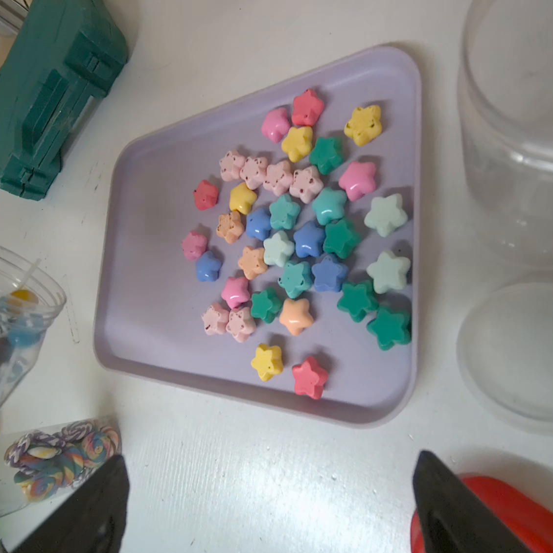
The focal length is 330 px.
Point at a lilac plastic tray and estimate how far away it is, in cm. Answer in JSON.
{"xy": [151, 341], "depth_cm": 30.1}
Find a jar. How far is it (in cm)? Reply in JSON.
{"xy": [17, 470], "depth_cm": 24.5}
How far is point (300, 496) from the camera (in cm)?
21.3
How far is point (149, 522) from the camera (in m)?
0.281
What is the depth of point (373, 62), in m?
0.222
